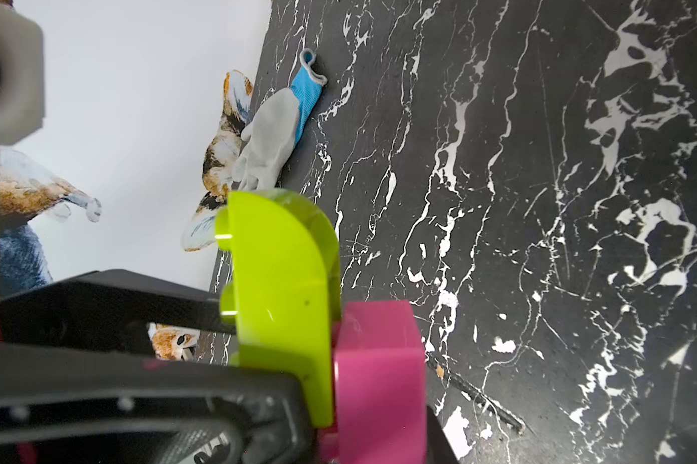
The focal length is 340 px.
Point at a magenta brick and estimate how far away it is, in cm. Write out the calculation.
Pixel: (378, 394)
Opposite edges: (336, 398), (425, 397)
Size in pixels = sqrt((425 - 336)^2 + (398 - 397)^2) = 89 px
Physical size: about 2.0 cm
Depth = focal length * physical size / size in pixels = 340 * 2.0 / 89 = 7.6 cm
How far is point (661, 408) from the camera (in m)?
0.158
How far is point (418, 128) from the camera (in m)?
0.284
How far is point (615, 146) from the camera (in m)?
0.184
